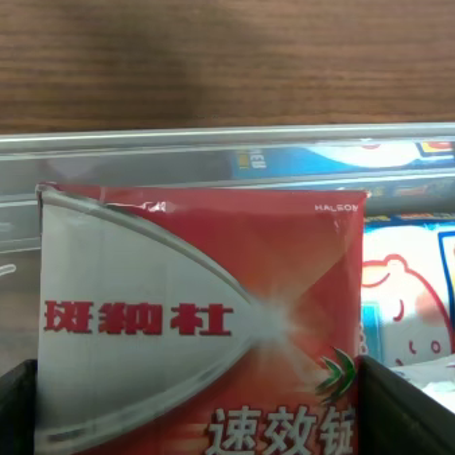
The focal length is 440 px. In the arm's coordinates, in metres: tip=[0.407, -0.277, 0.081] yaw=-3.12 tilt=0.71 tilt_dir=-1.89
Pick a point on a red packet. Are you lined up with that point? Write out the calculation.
Red packet: at (199, 318)
Spot straight below the gripper: (184, 380)
Gap right in the picture ≈ -0.002 m
Gap up in the picture ≈ 0.013 m
Picture right, in the arm's axes = (cos(yaw), sin(yaw)) = (cos(-3.12), sin(-3.12)) = (-1.000, -0.022)
Picture up, in the arm's axes = (-sin(yaw), cos(yaw)) = (0.022, -1.000)
Move = gap right × picture right + gap up × picture up = -0.002 × (-1.000, -0.022) + 0.013 × (0.022, -1.000) = (0.002, -0.013) m
Target = tip + move = (0.407, -0.277) + (0.002, -0.013) = (0.409, -0.290) m
Length of the move = √(0.002² + (-0.013)²) = 0.013 m
Lined up (within 0.02 m)? 0.013 < 0.02, so yes
